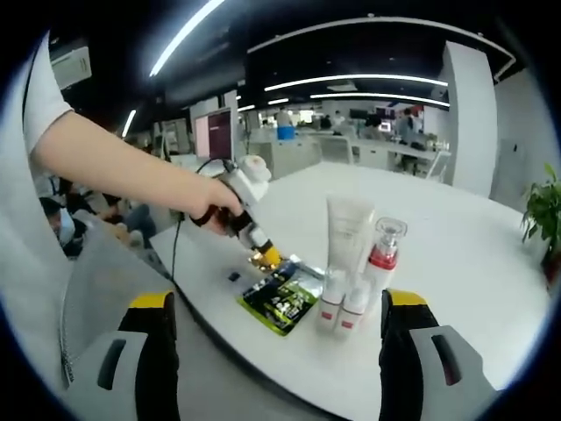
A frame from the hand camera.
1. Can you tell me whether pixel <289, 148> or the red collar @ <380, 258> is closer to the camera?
The red collar @ <380, 258>
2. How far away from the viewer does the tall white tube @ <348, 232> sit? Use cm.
21.6 centimeters
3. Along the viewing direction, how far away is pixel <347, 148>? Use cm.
185.0 centimeters
